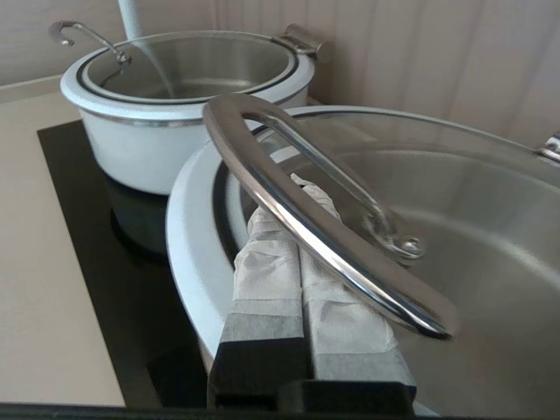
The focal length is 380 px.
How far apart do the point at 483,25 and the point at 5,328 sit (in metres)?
0.561

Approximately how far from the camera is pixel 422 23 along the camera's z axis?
455mm

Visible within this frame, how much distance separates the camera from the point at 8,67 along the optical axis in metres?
0.733

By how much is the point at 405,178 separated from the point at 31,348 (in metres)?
0.377

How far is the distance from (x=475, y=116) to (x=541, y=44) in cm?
9.4

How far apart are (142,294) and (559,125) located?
43.6 cm

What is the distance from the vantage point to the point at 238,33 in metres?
0.637

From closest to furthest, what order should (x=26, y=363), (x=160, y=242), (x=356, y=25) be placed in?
(x=26, y=363), (x=160, y=242), (x=356, y=25)

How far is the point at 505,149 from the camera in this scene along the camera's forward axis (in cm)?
35.7

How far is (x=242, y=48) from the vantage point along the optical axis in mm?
623

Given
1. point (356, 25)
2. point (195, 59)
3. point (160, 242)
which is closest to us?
point (160, 242)

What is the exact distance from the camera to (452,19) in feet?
1.390

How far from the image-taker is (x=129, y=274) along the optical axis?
1.258 feet

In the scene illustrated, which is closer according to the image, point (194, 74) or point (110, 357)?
point (110, 357)

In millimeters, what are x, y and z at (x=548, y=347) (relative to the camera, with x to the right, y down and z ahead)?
(209, 107, 299)

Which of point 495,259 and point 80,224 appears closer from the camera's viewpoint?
point 495,259

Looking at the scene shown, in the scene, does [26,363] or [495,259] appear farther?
[495,259]

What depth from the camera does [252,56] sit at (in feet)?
2.002

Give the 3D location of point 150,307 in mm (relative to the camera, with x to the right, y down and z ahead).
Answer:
(-124, 93, 352)

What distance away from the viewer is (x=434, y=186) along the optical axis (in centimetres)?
36.9

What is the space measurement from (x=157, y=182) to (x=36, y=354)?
228 mm

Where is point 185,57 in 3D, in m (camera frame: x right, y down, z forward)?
(-0.163, -0.262, 0.636)

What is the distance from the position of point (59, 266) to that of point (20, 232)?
0.299 feet
